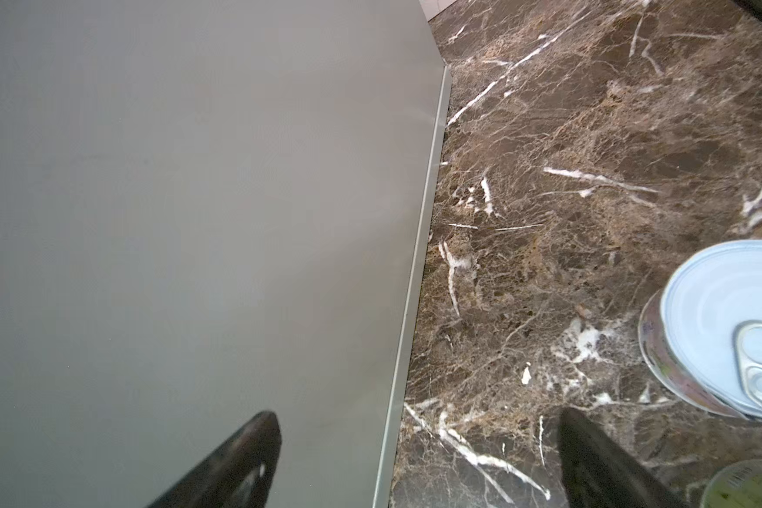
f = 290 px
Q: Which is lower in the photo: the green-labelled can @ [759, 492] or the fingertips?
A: The green-labelled can @ [759, 492]
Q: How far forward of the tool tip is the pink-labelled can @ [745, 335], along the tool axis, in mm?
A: 38 mm
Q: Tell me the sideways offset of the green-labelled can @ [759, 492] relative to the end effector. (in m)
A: 0.150 m right
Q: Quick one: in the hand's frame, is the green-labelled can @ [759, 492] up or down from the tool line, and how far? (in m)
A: 0.055 m down
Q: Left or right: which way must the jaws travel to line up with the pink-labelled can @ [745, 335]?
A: Right
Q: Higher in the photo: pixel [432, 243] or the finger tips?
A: Pixel [432, 243]
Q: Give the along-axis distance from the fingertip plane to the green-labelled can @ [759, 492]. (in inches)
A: 0.3 in
